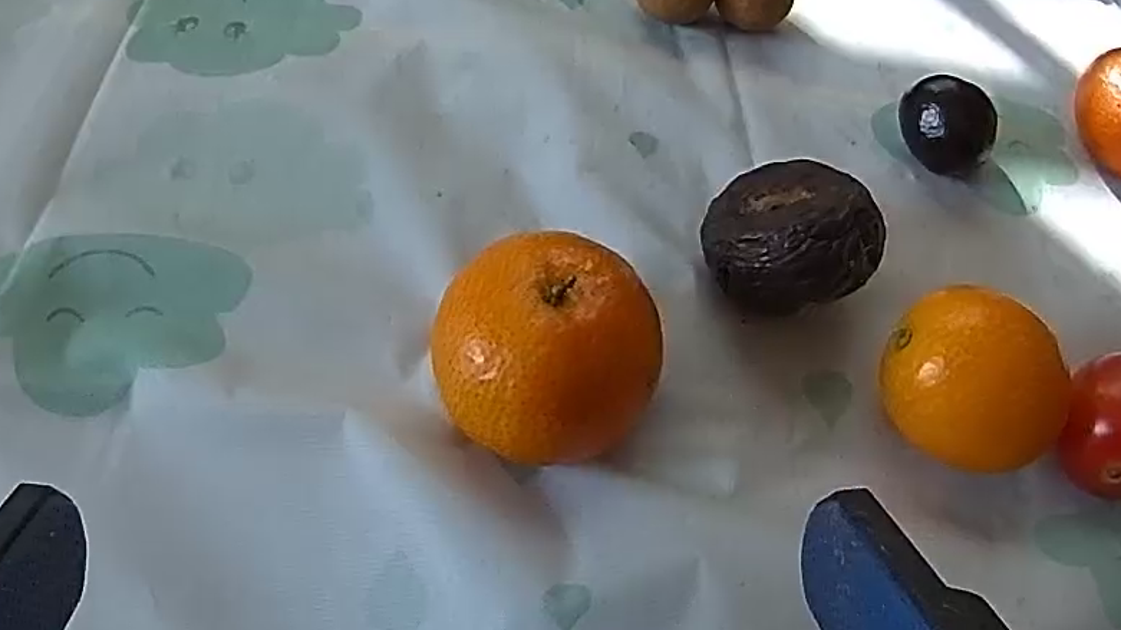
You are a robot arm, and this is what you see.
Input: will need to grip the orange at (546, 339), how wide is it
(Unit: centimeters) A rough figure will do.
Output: Around 4 centimeters, I'd say.
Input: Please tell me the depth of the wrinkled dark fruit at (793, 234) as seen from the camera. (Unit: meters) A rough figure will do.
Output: About 0.16 meters from the camera.
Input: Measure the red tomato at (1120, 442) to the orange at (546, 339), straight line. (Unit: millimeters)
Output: Estimated: 120 millimeters.
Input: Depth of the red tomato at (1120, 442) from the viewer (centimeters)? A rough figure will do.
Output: The red tomato at (1120, 442) sits about 13 centimeters away.
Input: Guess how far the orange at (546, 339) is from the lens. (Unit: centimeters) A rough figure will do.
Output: I'd say 14 centimeters.
